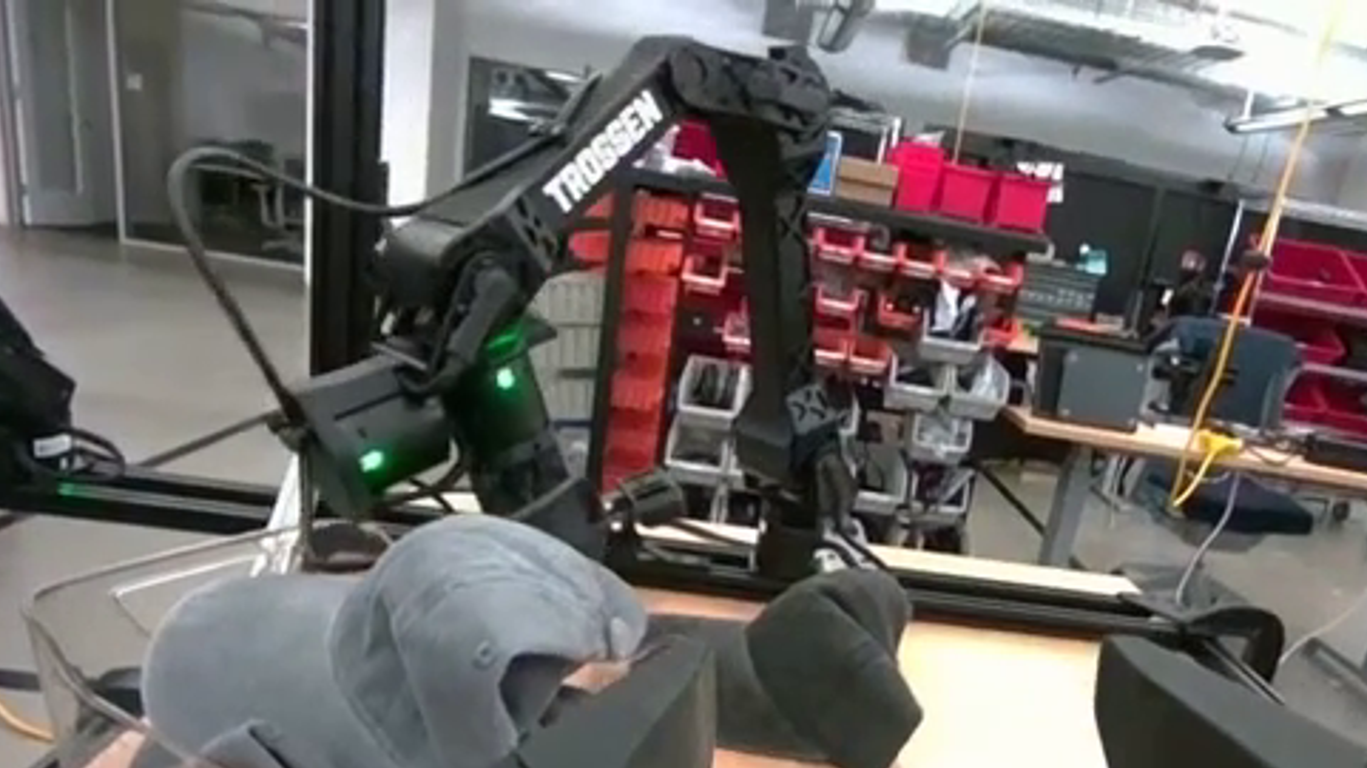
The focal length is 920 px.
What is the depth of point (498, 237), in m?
0.485
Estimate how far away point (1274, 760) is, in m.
0.071
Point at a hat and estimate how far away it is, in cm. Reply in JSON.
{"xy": [356, 686], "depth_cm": 34.5}
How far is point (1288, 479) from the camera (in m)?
2.414
